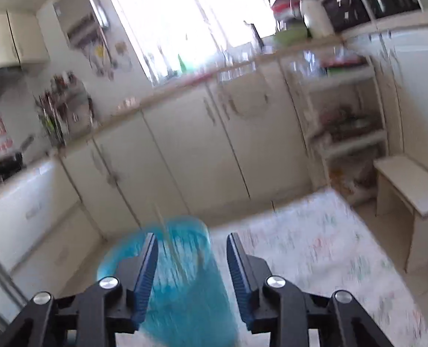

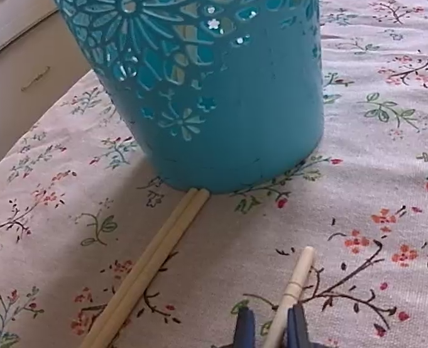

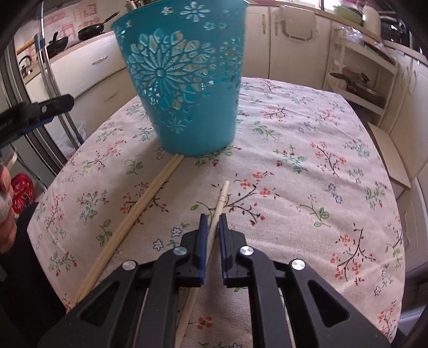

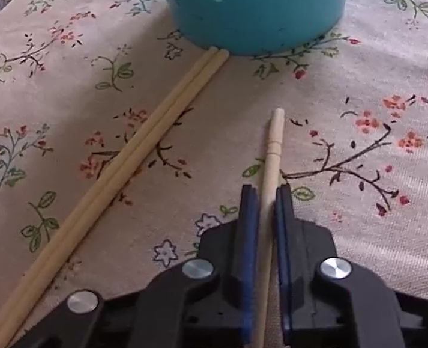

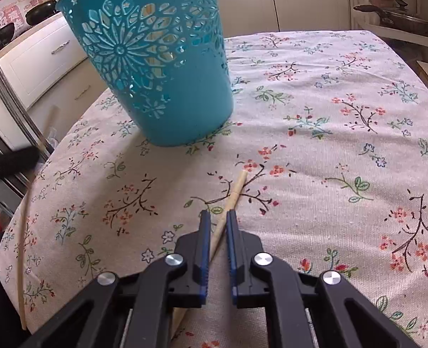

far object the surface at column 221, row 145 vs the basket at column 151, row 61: The surface at column 221, row 145
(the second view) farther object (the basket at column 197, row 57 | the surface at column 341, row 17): The surface at column 341, row 17
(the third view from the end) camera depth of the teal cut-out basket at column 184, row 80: 10.9 centimetres
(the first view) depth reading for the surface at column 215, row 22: 143.1 centimetres
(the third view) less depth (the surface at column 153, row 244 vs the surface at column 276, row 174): The surface at column 153, row 244
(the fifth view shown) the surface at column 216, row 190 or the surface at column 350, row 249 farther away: The surface at column 216, row 190
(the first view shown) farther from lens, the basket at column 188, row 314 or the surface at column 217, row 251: The surface at column 217, row 251
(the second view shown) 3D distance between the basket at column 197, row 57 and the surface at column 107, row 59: 3.9 centimetres
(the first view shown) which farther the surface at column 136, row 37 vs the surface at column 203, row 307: The surface at column 136, row 37
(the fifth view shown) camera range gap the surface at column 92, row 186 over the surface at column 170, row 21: 8.0 centimetres
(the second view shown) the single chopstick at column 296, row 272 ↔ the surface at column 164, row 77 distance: 8.9 centimetres
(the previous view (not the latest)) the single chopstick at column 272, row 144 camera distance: 14.4 centimetres
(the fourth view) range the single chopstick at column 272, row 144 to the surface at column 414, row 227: 6.3 centimetres
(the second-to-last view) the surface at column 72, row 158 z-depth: 16.4 centimetres
